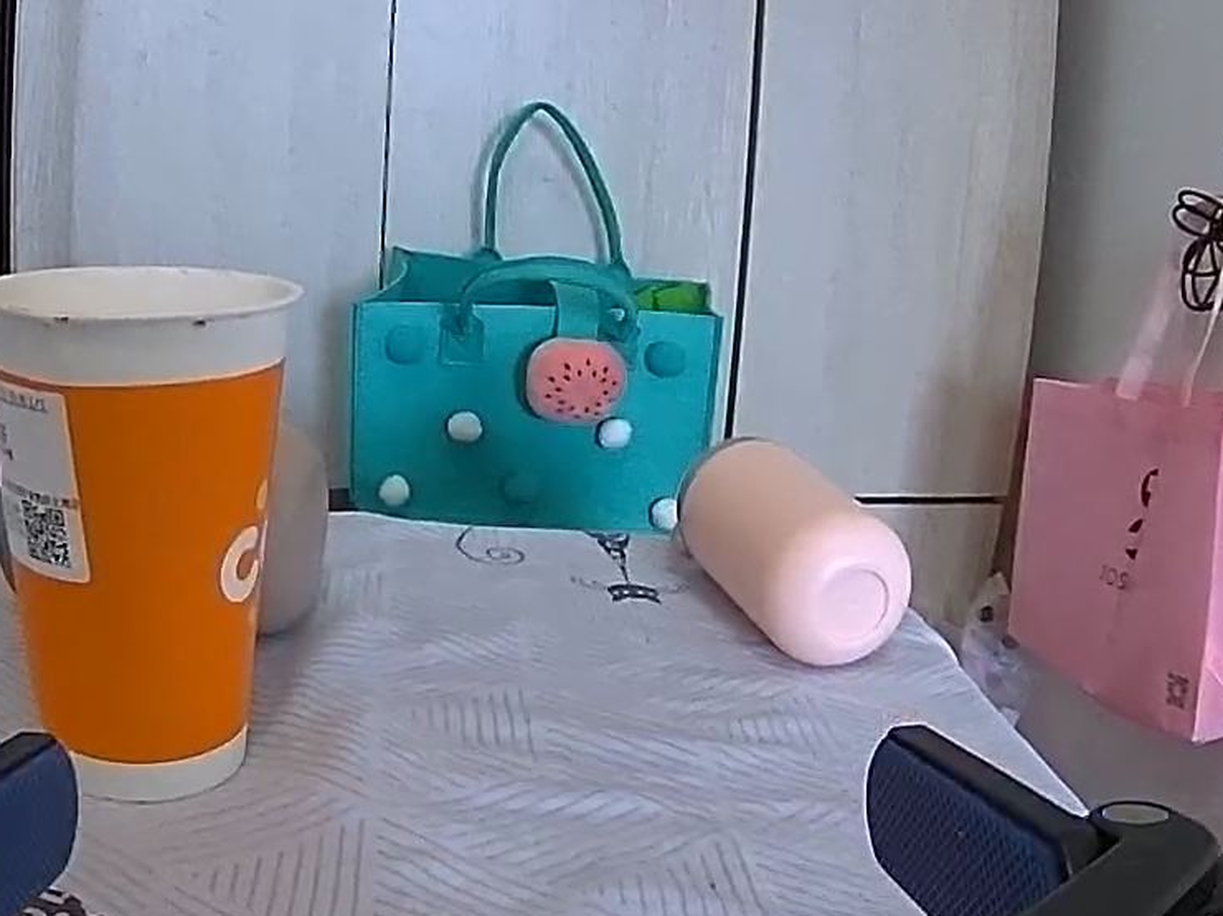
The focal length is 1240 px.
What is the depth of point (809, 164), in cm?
117.0
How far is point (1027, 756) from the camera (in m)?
0.373
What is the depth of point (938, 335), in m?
1.236
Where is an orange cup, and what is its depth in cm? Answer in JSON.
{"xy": [136, 382], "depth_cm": 28.5}
